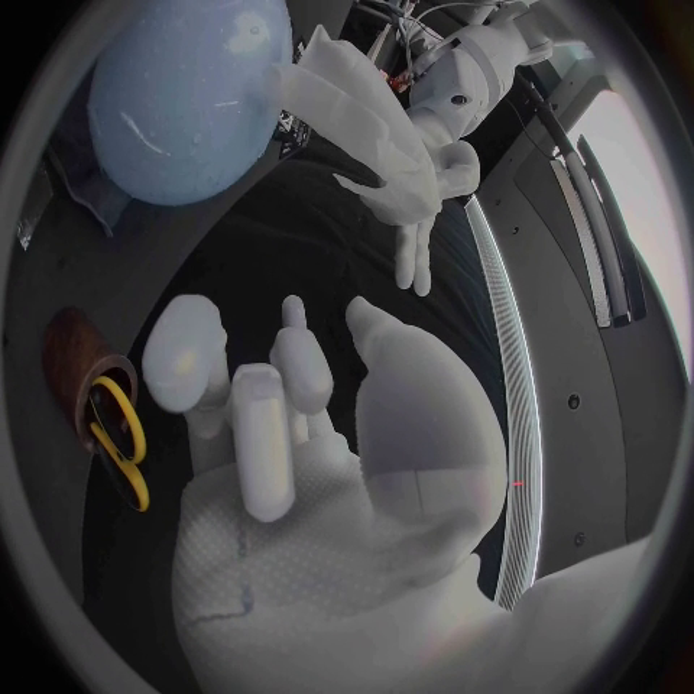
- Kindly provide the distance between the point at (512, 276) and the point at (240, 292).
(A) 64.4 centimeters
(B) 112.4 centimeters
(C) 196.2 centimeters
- C
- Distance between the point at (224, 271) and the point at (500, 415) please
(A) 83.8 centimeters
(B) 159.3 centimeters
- B
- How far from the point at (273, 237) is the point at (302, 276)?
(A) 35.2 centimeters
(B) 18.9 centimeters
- B
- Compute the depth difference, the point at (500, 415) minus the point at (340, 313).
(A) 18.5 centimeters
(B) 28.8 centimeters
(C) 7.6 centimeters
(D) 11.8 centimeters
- B
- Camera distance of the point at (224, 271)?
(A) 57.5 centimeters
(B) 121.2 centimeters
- A
